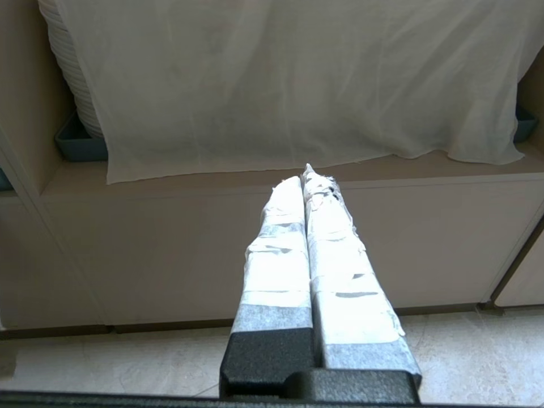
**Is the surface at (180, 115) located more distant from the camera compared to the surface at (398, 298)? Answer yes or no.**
no

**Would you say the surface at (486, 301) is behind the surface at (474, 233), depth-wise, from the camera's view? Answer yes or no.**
yes

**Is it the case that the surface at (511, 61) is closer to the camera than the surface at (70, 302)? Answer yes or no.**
yes

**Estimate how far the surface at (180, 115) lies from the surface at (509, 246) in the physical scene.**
0.640 m

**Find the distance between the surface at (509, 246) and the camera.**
0.682 m

